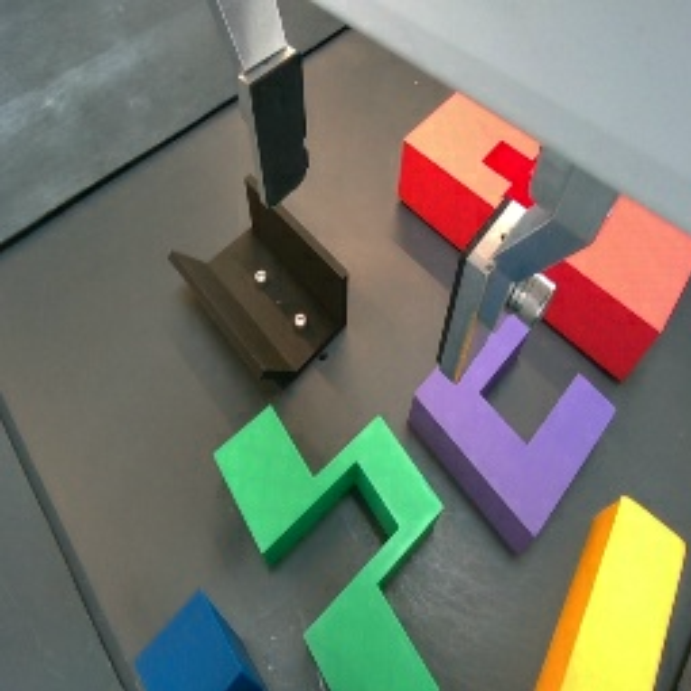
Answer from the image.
What is the depth value of the spot at (611,638)?
1. 22.3 centimetres
2. 41.4 centimetres
3. 12.0 centimetres
4. 76.7 centimetres
1. 22.3 centimetres
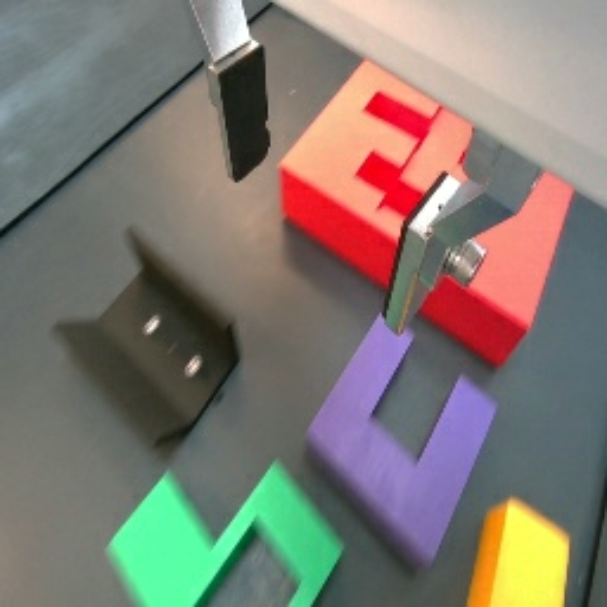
What is the depth value of the board seen at (409,190)?
1. 17.6 centimetres
2. 12.5 centimetres
3. 24.8 centimetres
4. 34.9 centimetres
4. 34.9 centimetres
